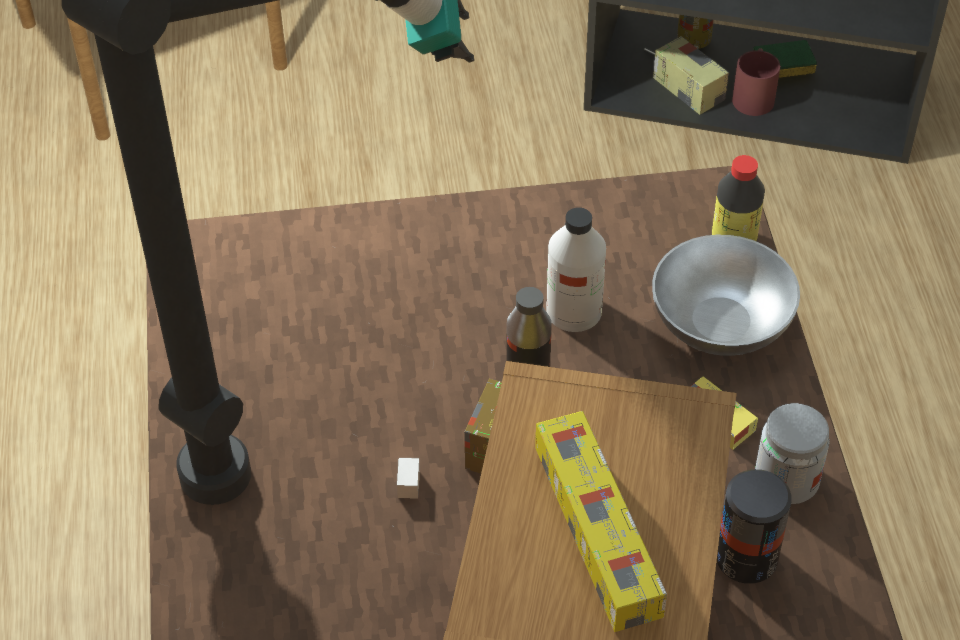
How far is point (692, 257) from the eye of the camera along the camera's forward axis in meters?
2.113

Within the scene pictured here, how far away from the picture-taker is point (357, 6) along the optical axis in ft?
11.908

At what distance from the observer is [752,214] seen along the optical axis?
2.103 metres

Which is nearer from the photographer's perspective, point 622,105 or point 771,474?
point 771,474

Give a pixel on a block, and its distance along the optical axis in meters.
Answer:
(408, 478), 1.923 meters

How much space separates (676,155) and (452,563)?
63.72 inches

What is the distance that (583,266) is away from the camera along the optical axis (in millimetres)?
2001

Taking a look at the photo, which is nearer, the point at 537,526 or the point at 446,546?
the point at 537,526

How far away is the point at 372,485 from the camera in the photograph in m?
1.948

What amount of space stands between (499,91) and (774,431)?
1.711m

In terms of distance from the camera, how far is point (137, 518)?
111.19 inches

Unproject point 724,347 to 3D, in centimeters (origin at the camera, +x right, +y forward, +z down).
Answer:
(27.6, 200.0, 3.1)

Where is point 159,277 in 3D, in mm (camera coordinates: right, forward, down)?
(-302, 1670, -40)

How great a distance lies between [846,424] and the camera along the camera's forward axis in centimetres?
293.3

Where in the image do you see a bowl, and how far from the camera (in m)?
[725, 294], 2.116 m

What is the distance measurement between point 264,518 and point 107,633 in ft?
2.878

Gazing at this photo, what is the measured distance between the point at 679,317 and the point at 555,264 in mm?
178

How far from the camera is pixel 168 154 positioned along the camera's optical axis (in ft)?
5.125

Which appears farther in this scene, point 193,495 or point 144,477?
point 144,477
